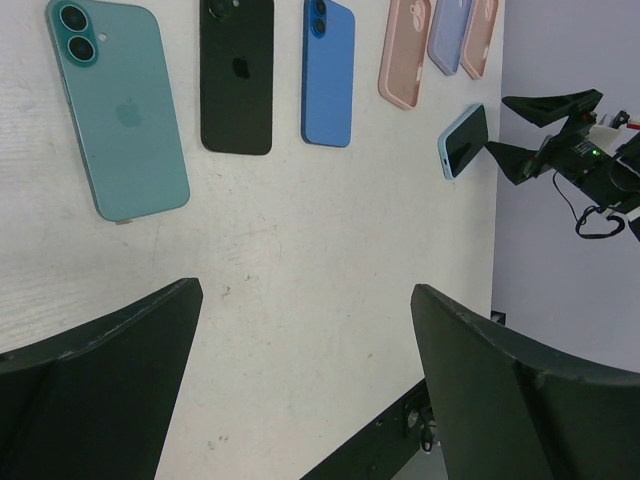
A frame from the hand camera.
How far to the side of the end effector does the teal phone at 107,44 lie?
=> My estimate is 14.2 cm to the left.
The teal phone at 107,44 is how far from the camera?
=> The depth is 26.6 cm.
